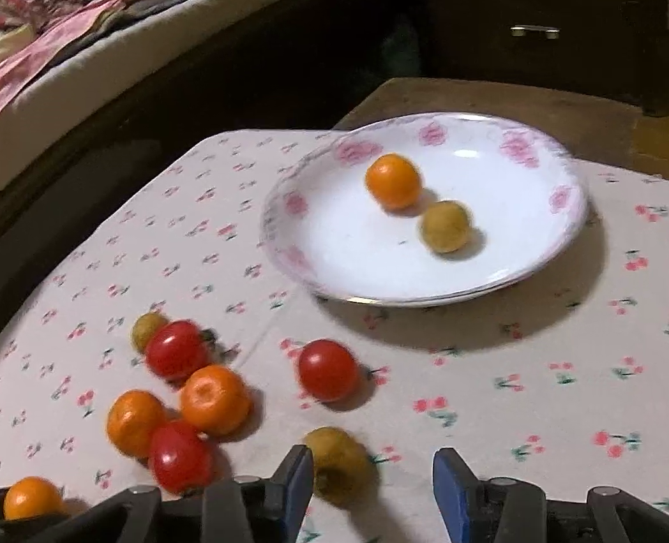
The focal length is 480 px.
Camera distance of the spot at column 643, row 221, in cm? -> About 24.0 centimetres from the camera.
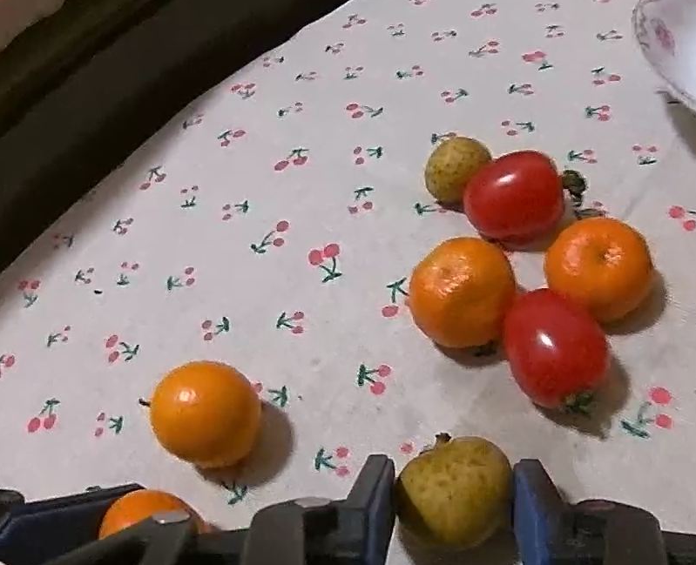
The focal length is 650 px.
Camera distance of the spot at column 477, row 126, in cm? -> About 27.5 centimetres from the camera.
